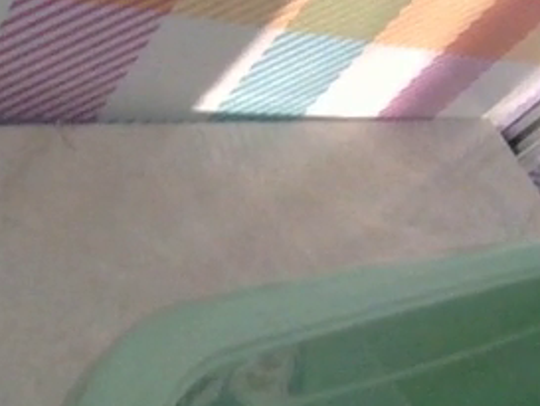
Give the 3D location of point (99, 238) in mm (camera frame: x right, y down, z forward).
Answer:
(-87, 18, 391)

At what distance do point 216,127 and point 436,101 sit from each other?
24.3 centimetres

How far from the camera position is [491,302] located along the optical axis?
22.4 cm

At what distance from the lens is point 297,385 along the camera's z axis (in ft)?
0.631

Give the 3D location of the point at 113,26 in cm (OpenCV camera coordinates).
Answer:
(-8.0, -9.0, 38.8)

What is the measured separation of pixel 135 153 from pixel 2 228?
4.17 inches

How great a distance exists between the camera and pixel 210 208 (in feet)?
1.497

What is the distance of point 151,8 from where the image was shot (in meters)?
0.390

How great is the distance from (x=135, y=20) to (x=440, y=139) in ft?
1.207

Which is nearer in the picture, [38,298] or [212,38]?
[38,298]

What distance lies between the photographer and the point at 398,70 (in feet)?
1.919

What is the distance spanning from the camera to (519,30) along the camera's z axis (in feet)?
2.032

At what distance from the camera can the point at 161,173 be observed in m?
0.447

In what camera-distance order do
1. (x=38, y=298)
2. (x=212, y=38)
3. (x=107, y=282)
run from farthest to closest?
(x=212, y=38) > (x=107, y=282) > (x=38, y=298)

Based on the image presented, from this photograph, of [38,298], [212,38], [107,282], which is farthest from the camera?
[212,38]

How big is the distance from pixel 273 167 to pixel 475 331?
29.0 centimetres

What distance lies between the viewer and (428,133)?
67.8 cm

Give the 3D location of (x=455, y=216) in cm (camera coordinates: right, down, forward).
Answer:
(14.4, 1.0, 62.5)

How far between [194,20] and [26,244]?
0.494 feet

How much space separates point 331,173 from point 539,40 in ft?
0.774

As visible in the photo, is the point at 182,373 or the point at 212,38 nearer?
the point at 182,373

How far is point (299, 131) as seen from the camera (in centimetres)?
56.0
